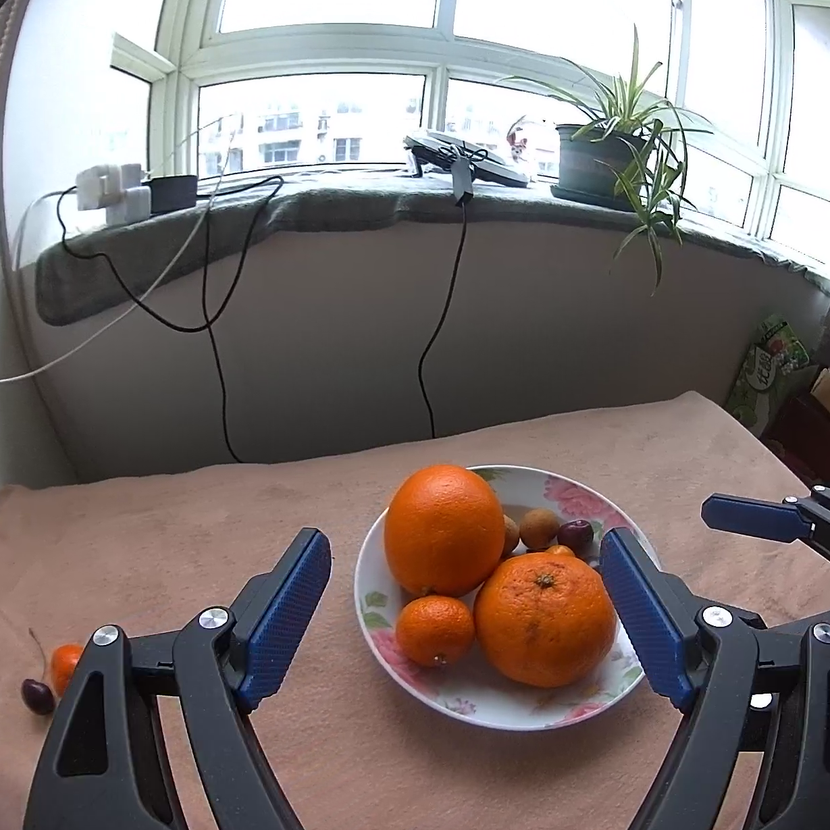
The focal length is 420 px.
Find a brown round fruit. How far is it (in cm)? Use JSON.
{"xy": [539, 526], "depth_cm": 25.4}
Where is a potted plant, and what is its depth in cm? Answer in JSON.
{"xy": [625, 160], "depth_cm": 41.4}
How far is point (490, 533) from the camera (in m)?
0.202
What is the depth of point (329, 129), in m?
0.886
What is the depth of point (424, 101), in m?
0.899
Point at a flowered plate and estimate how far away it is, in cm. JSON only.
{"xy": [467, 691], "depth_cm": 16.9}
